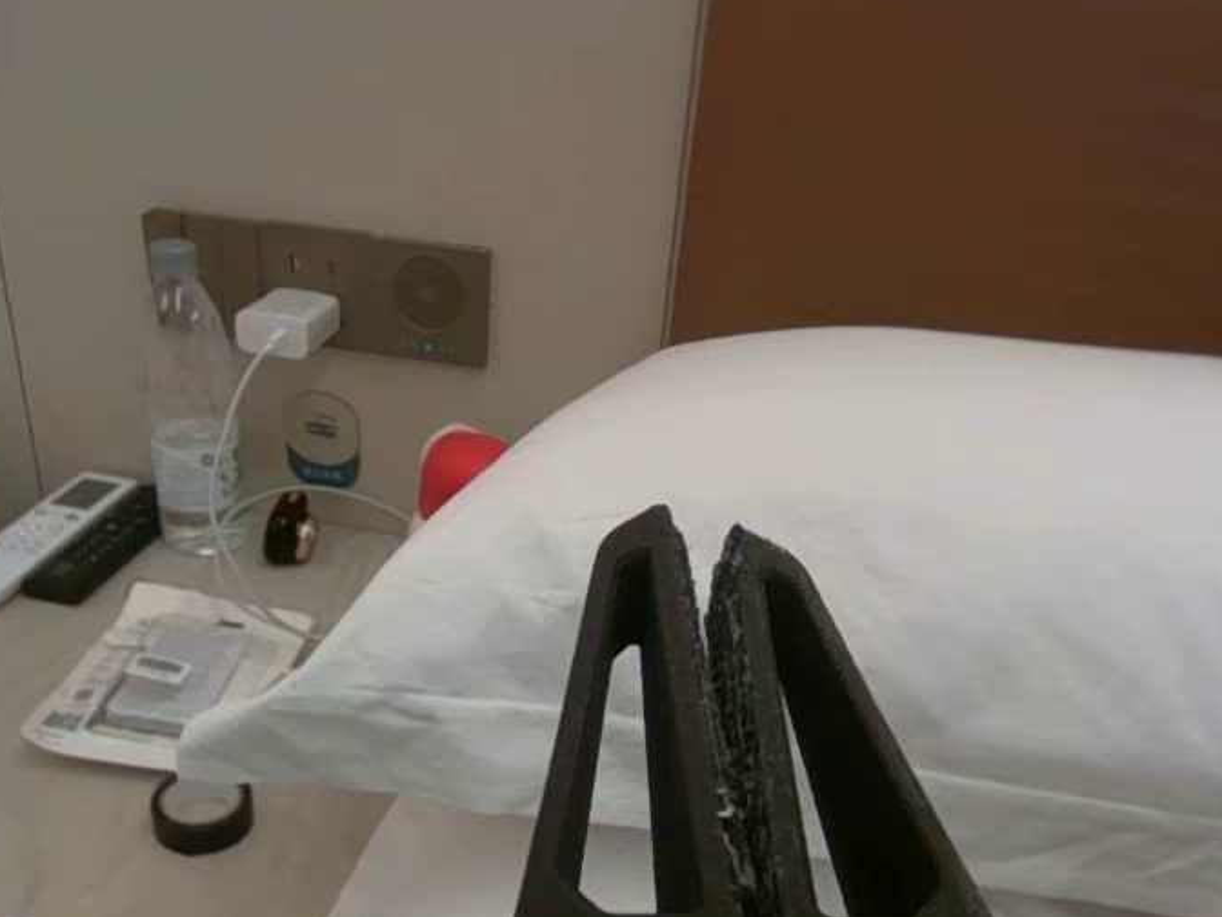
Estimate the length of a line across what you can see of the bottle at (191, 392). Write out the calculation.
Actual size ≈ 23.8 cm
Edge pixels: (187, 553), (196, 257)
Size in the image = √((196 − 187)² + (553 − 257)²) = 296 px
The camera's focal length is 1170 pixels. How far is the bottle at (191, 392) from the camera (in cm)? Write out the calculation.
Depth = focal length × actual size ÷ size in the image = 1170 × 23.8 ÷ 296 = 94.1 cm
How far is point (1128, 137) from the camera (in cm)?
74.4
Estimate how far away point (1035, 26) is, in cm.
72.5
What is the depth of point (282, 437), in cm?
99.7
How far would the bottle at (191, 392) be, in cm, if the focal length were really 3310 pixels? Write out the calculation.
Depth = focal length × actual size ÷ size in the image = 3310 × 23.8 ÷ 296 = 266.1 cm
